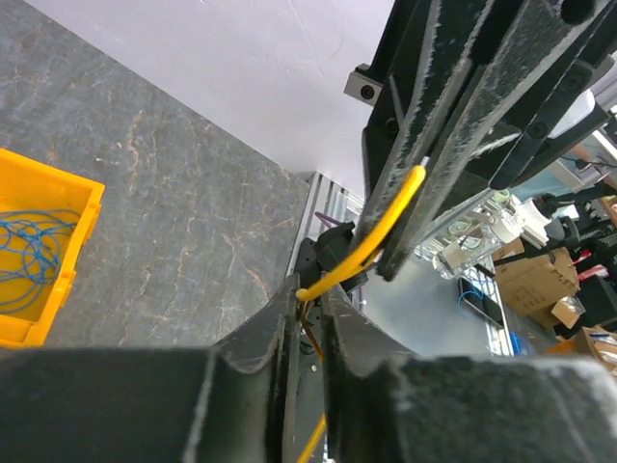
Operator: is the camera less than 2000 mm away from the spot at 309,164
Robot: yes
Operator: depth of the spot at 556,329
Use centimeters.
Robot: About 268.1 cm from the camera.
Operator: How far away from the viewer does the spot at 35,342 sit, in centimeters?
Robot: Maybe 34.4 cm.
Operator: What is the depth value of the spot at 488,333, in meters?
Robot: Maybe 0.858 m.
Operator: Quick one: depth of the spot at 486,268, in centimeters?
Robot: Somewhere near 103.1 cm.
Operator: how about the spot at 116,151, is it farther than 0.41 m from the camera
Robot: yes
